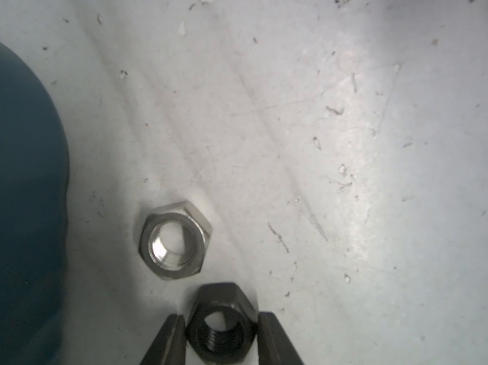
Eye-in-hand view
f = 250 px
Find the depth of the black nut at (219, 330). Report lengths in cm. Roughly is fine.
10 cm
